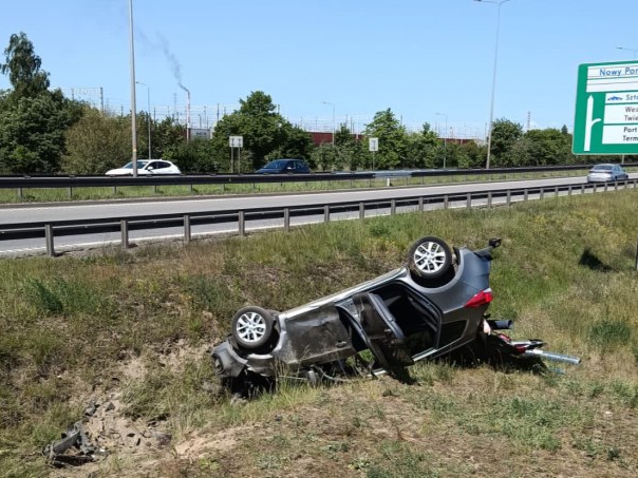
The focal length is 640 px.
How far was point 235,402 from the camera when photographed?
27.1ft

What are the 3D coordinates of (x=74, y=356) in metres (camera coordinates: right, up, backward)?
(-3.38, -1.62, -8.80)

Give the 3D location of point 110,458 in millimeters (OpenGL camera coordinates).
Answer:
(-2289, -2410, -6992)

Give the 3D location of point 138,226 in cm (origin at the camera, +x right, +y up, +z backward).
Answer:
(-356, 25, -1260)

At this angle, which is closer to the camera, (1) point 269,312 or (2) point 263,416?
(2) point 263,416

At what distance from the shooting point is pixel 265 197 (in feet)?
91.0

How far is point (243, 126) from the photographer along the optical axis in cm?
5737

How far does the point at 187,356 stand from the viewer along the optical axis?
9.91m

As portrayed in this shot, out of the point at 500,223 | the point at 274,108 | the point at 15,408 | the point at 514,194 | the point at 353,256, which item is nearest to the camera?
the point at 15,408

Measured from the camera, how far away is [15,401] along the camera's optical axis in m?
7.78

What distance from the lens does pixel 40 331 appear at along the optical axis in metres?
8.77

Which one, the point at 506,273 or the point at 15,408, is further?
the point at 506,273

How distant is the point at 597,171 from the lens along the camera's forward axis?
4300cm

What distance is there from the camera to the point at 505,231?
19782 millimetres

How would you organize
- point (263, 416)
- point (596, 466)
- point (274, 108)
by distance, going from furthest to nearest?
1. point (274, 108)
2. point (263, 416)
3. point (596, 466)

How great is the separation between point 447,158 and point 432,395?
7041 cm

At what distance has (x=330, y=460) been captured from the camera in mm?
5227

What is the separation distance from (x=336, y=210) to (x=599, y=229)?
11.3 meters

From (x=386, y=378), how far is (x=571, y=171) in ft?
197

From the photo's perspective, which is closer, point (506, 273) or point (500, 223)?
point (506, 273)

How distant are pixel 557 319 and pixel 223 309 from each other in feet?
19.9

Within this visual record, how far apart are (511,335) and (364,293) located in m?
4.42

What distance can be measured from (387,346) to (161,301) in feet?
16.2
